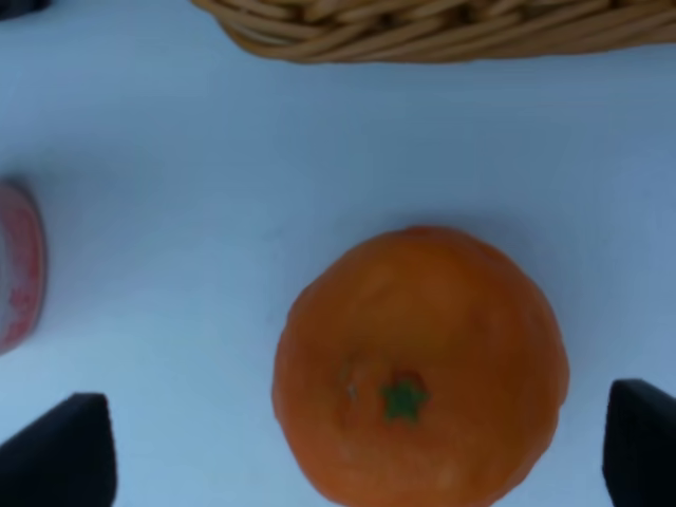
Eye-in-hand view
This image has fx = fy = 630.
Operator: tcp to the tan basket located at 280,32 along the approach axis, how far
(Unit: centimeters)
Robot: 9.9 centimeters
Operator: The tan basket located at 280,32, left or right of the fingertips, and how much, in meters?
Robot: Left: 0.020 meters
